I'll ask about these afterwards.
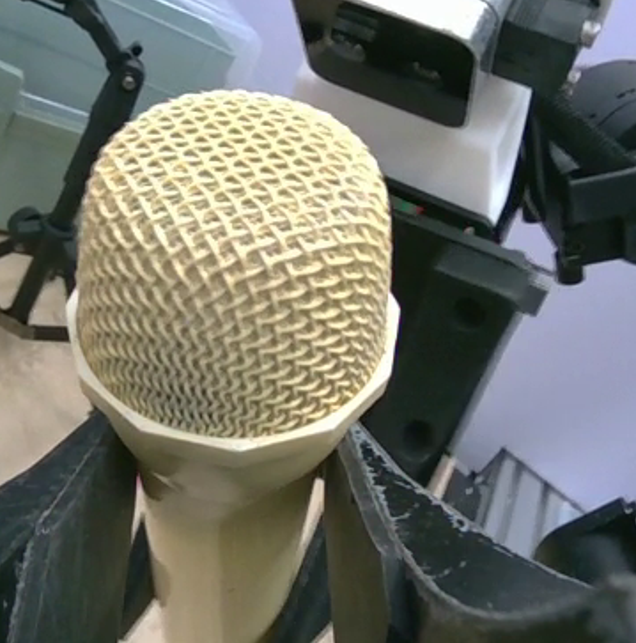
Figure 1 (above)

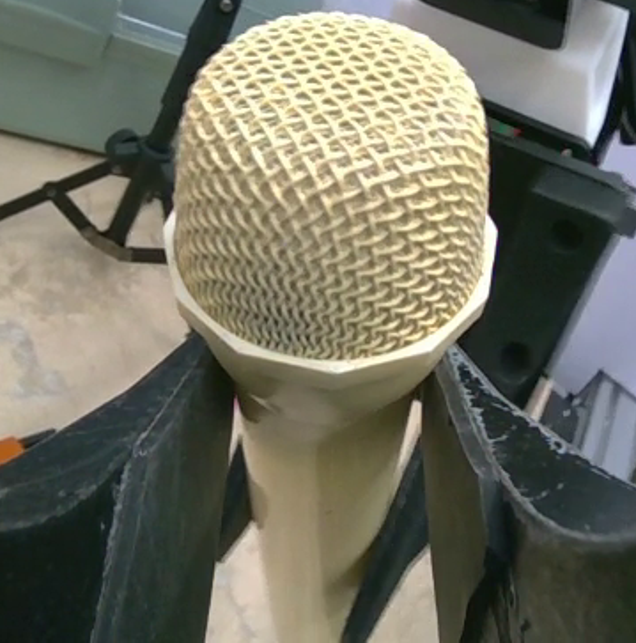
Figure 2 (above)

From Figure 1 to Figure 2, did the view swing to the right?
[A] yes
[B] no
B
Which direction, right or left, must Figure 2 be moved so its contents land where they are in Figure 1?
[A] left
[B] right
A
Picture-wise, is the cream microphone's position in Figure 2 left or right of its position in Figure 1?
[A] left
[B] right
B
